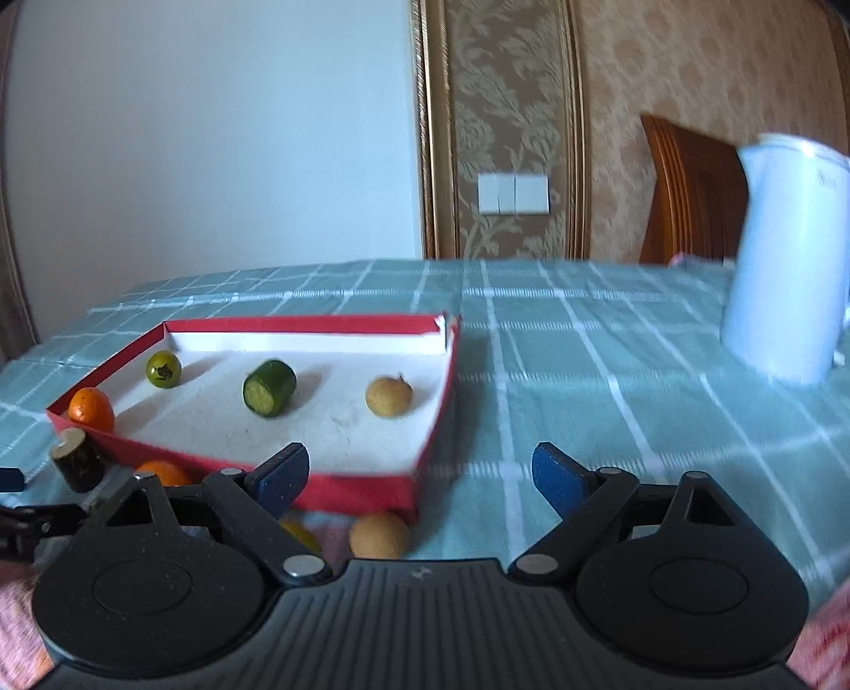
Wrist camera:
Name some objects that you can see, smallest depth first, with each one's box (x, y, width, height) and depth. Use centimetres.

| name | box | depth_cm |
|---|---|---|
| brown round fruit | [349, 512, 60, 47] | 15.3 |
| orange fruit | [135, 460, 60, 26] | 15.9 |
| orange fruit | [68, 387, 47, 46] | 21.3 |
| red and white box | [47, 315, 413, 204] | 22.2 |
| brown round fruit | [365, 375, 48, 43] | 24.9 |
| green cucumber piece | [243, 360, 54, 57] | 25.4 |
| green round fruit | [146, 351, 36, 38] | 28.7 |
| white light switch | [496, 172, 19, 42] | 80.6 |
| white light switch | [478, 173, 21, 41] | 81.9 |
| white light switch | [514, 173, 35, 41] | 82.3 |
| brown wooden chair | [640, 113, 109, 151] | 82.7 |

